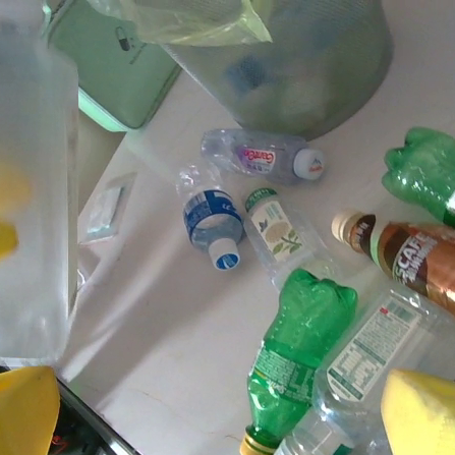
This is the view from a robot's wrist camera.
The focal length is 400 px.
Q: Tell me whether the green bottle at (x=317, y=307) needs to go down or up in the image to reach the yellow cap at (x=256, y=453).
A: Down.
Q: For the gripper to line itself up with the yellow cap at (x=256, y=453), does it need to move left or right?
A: Right.
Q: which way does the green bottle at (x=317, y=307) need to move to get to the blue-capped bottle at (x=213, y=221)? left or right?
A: Left.
